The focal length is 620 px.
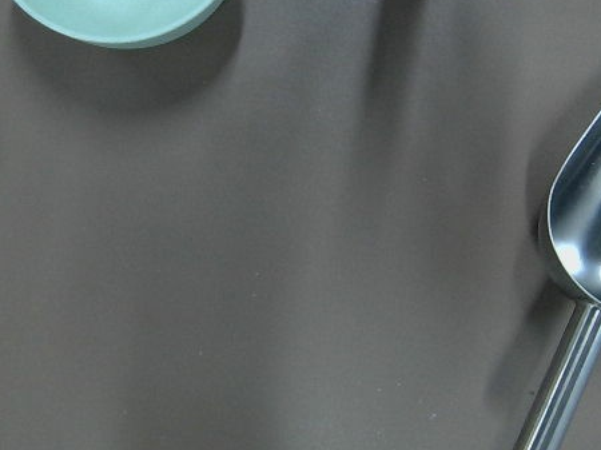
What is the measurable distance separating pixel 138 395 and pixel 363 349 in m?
0.13

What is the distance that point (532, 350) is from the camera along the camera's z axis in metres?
0.35

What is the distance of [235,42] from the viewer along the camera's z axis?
0.36 meters

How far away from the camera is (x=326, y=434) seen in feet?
1.14

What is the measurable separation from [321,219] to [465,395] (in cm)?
12.7

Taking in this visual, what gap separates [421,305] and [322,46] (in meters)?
0.16

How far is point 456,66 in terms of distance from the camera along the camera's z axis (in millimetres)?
356

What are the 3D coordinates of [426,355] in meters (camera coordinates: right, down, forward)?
(0.071, 0.073, 0.347)

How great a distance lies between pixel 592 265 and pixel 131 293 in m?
0.25

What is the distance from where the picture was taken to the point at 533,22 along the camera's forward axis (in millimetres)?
356

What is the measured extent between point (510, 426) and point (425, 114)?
18.2cm

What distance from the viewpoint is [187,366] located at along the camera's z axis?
35.0 cm

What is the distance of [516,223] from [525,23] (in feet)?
0.39

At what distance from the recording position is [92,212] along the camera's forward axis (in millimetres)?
355

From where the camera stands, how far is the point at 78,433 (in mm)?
349

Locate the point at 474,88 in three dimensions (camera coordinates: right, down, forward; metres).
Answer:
(0.101, -0.079, 0.354)

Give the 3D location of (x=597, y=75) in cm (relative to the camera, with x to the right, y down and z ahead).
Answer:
(17.2, -8.7, 35.3)

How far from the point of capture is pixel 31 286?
354mm
